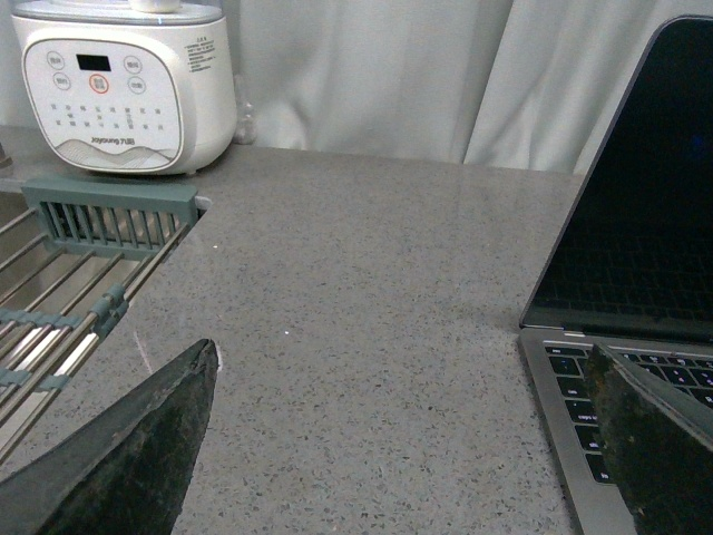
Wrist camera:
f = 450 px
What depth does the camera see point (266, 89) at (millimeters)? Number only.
645

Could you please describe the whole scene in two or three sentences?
A speckled grey countertop stretches back to a pale curtain, with a white kitchen appliance at the back left and an open laptop on the right. On the left, a rack of metal bars with grey-green plastic parts lies over what looks like a sink. Two dark gripper fingers reach in from the bottom corners.

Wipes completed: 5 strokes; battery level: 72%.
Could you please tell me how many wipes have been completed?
5 strokes have been completed.

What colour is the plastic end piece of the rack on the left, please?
Grey-green

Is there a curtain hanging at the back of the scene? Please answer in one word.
Yes

